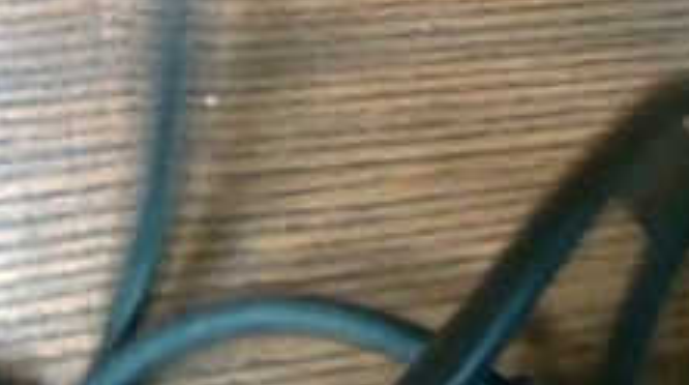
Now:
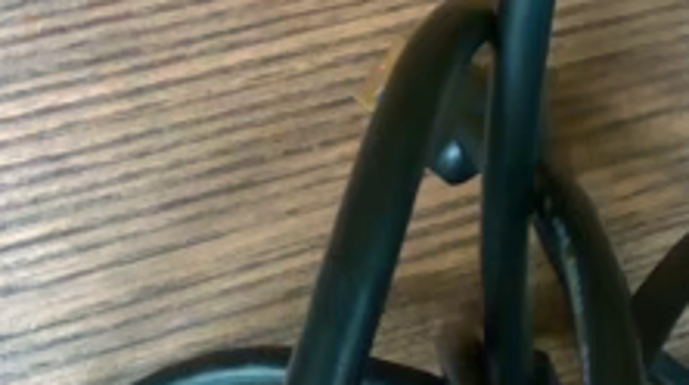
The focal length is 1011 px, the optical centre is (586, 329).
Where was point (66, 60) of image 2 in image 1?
[390, 122]
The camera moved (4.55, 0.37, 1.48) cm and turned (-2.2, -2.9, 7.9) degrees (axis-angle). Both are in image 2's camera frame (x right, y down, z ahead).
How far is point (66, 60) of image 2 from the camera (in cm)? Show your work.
In image 1: (390, 122)
Lens distortion: small
Without the rotation = (390, 122) rotated by (2.2, 2.9, -7.9) degrees = (412, 109)
Shift in x = 412 - 66 = 346 px
Pixels from centre = 412 - 586 = -174 px
Depth = (focal length * move right - pixels from centre * move ahead) / shift = (1011 * 4.55 - (-174) * 1.48) / 346 = (4600.05 - (-257.52)) / 346 = 4857.57 / 346 = 14.0 cm
